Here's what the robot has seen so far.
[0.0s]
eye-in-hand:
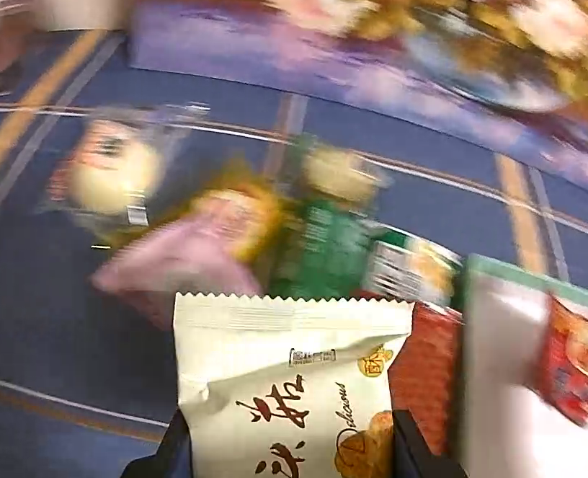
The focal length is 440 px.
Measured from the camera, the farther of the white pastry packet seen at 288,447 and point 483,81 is point 483,81.
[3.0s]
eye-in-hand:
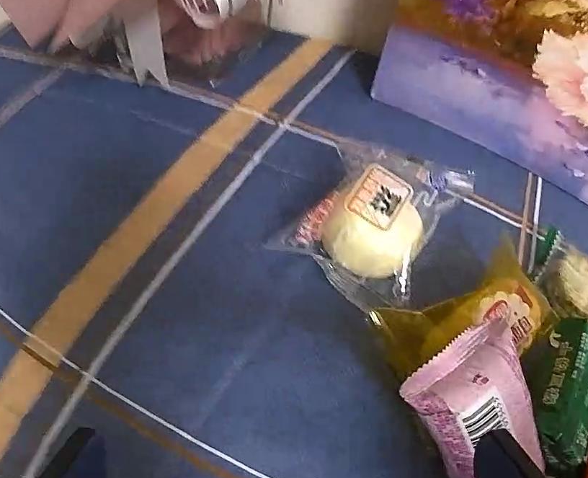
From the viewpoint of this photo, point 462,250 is 27.2 cm away.
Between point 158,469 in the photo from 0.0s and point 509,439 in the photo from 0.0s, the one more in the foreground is point 158,469 in the photo from 0.0s.
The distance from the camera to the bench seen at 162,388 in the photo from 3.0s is 20.1 cm.
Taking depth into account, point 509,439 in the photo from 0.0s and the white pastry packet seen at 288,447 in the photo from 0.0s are 19.4 cm apart.
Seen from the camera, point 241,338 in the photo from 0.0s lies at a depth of 11.3 cm.
